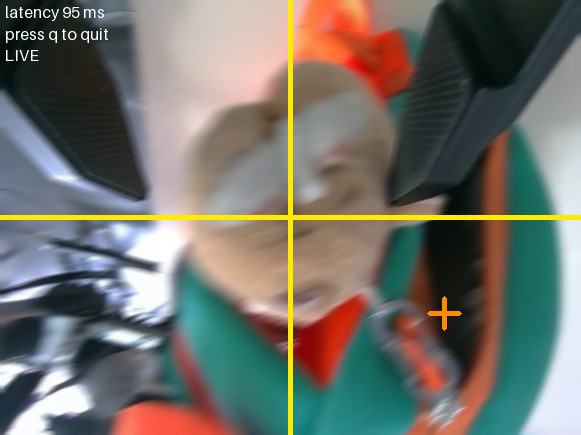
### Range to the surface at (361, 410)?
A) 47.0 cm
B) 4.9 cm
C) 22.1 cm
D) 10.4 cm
D

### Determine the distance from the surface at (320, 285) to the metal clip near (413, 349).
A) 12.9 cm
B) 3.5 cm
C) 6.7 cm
B

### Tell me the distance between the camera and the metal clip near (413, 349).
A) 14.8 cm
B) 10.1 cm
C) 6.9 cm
B

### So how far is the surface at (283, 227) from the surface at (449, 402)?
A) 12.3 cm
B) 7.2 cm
B

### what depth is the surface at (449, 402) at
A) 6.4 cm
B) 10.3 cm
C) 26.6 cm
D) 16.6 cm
B

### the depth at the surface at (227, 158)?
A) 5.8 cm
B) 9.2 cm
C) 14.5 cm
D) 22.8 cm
B

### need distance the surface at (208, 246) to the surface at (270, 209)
1.9 cm.

